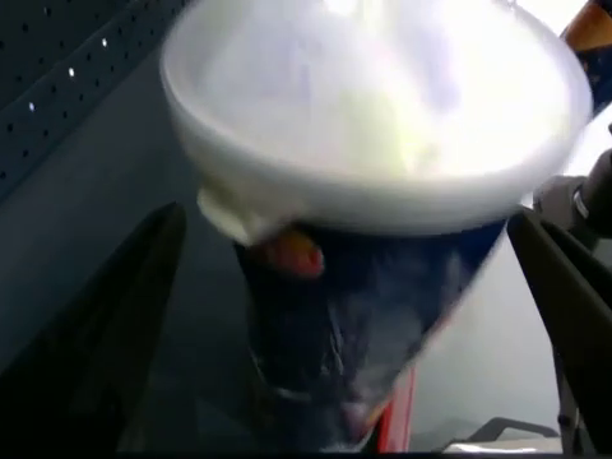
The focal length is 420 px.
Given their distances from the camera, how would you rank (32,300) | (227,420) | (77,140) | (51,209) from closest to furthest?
(227,420) → (32,300) → (51,209) → (77,140)

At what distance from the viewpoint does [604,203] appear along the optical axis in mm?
415

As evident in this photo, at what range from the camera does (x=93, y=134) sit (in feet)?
1.22

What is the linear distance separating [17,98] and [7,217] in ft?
0.29

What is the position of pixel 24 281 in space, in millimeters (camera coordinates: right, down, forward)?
(-181, 34, 273)

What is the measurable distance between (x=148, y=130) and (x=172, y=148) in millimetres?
36

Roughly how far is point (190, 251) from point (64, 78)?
19.9cm

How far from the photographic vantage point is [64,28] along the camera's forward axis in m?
0.35

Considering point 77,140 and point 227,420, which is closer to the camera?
point 227,420

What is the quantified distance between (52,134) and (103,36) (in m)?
0.11

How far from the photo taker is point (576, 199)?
0.45m

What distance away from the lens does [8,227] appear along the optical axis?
30.2 cm

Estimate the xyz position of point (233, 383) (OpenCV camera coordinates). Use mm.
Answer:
(-41, 87, 236)

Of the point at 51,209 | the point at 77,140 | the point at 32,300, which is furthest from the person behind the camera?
the point at 77,140

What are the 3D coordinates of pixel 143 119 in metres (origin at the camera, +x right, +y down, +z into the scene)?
(-0.147, -0.100, 0.385)

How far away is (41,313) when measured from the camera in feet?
0.85

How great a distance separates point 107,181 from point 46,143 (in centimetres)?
6.8

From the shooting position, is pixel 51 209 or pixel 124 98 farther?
pixel 124 98

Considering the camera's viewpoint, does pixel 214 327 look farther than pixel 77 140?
No

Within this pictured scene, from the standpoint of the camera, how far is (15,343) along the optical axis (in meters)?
0.25

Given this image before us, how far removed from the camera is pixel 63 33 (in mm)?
346

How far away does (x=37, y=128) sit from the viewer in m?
0.34
